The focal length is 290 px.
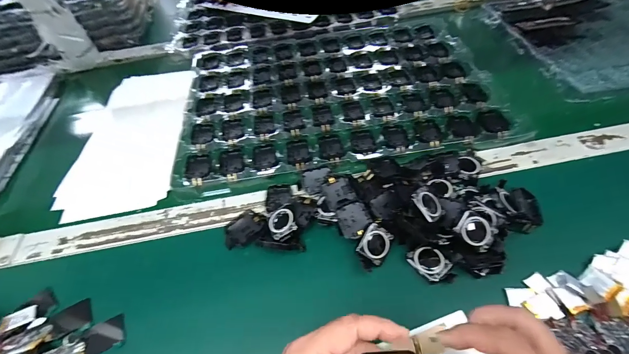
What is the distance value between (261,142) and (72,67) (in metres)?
0.481

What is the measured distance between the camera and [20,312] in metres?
0.298

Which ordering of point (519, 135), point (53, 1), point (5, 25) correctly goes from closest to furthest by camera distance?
1. point (519, 135)
2. point (53, 1)
3. point (5, 25)

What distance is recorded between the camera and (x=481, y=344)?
17.5 cm

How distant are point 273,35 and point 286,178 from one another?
0.369m

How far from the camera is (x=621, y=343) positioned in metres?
0.245

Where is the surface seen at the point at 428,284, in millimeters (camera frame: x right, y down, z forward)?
(117, 110, 301)

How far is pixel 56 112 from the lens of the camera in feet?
1.802

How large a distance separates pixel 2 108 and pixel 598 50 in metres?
1.056

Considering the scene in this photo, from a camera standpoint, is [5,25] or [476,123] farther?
[5,25]

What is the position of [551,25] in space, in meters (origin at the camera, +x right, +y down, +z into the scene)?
(0.440, -0.280, 0.543)

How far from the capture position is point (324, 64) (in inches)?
21.06

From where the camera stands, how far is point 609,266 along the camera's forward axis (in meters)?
0.271

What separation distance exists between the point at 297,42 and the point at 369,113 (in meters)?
0.250

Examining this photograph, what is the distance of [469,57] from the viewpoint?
1.679ft

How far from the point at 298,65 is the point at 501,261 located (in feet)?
1.430

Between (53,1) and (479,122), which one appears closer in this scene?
(479,122)

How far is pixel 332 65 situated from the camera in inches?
20.93

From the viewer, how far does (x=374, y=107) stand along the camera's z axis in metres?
0.452

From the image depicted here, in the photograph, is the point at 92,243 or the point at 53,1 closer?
the point at 92,243

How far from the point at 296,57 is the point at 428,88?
9.77 inches

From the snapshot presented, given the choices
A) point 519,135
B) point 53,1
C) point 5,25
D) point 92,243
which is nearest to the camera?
point 92,243

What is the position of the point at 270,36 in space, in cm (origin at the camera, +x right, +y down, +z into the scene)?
(-8.9, -28.7, 60.0)
